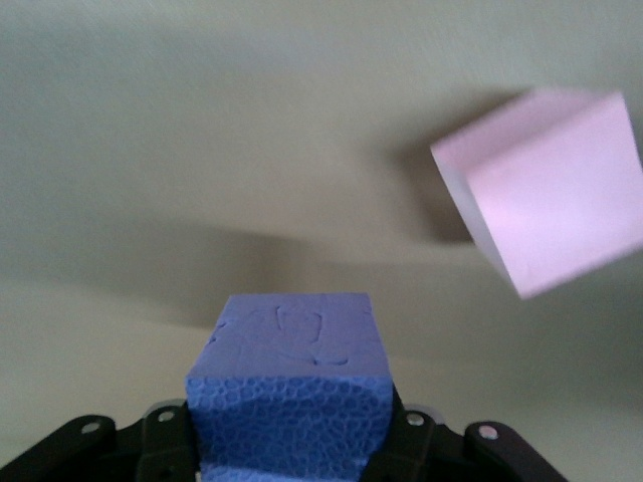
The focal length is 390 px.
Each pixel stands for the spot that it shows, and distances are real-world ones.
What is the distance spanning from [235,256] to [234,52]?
107 mm

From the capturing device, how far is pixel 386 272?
229mm

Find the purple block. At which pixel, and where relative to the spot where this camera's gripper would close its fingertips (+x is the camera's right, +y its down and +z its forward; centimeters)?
[292,387], offset (0.2, -2.3, -5.7)

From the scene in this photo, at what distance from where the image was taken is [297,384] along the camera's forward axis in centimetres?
10.7

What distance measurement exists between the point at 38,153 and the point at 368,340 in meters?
0.199

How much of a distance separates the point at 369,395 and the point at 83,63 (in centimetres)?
19.7

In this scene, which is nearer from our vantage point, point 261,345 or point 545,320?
point 261,345

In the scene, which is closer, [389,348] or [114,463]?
[114,463]

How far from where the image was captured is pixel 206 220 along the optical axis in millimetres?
217

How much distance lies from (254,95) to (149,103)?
2.09 inches

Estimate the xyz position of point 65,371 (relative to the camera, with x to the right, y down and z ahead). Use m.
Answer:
(-0.176, 0.086, 0.263)

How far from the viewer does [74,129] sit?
0.198 metres

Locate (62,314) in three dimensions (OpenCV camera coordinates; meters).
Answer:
(-0.166, 0.044, 0.245)

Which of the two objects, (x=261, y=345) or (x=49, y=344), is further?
(x=49, y=344)

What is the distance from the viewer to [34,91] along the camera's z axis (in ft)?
0.626

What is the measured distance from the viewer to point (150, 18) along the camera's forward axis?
0.581 feet

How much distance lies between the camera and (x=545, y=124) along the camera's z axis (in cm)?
14.6

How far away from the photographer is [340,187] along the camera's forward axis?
0.684 ft
